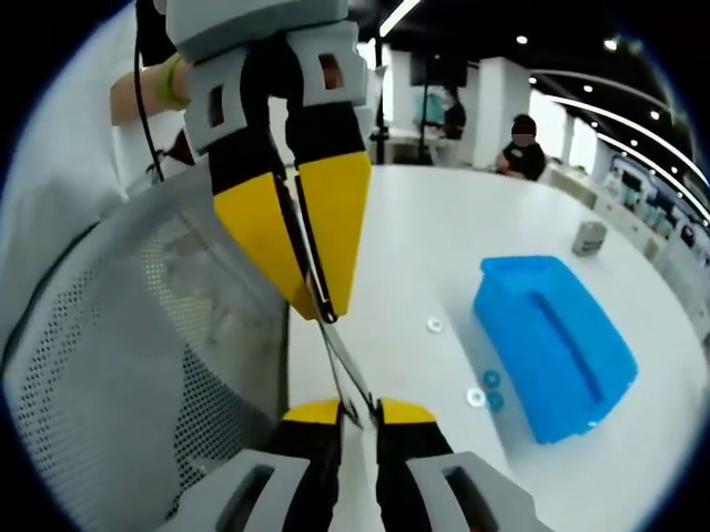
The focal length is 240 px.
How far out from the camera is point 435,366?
0.560 ft

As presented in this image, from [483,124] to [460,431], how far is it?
13.870 feet

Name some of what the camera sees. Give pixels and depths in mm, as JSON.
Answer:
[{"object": "container", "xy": [555, 344], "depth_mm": 170}, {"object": "washers", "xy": [474, 396], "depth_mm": 147}]

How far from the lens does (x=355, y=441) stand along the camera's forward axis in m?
0.128

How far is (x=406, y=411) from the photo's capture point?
0.278 ft

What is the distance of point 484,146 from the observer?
116.31 inches

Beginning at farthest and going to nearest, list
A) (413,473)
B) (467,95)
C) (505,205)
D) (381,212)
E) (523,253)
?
(467,95) → (505,205) → (381,212) → (523,253) → (413,473)

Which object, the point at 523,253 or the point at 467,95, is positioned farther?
the point at 467,95

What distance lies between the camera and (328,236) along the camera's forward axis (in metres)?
0.067

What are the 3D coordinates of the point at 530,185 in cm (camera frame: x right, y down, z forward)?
(67.6, -38.1, 68.1)

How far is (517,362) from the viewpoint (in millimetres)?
145

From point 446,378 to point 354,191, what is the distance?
0.512 feet

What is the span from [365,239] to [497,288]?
0.623 ft

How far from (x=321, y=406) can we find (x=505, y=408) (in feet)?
0.472

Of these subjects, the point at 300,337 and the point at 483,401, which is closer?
the point at 483,401

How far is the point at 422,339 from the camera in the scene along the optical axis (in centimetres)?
19.2

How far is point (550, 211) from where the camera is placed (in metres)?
0.478

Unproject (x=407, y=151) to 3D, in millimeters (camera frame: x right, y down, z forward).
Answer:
(529, -1419, 2215)
